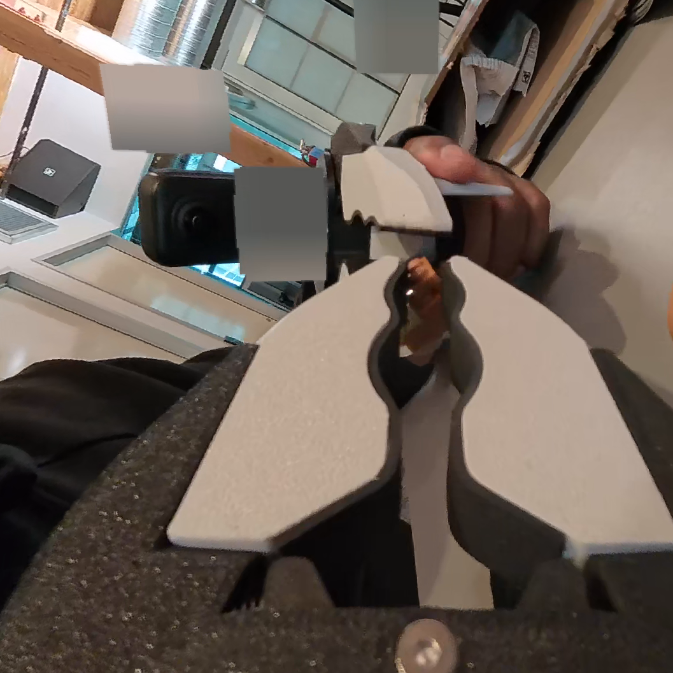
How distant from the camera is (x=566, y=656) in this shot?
0.159 ft

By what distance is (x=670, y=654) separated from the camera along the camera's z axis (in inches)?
1.85

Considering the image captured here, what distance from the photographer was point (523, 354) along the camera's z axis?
0.089 metres

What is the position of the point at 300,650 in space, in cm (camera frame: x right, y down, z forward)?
(-0.2, 3.0, 5.3)

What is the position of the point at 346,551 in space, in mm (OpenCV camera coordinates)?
(3, 29, 74)

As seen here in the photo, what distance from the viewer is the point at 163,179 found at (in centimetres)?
24.0

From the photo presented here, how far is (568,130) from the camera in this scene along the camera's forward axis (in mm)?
304

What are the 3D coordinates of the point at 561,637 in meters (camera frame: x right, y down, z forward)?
(0.023, 0.030, 0.050)

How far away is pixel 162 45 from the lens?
4555mm

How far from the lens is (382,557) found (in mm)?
288

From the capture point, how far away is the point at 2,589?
0.924 feet

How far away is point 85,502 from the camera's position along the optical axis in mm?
76
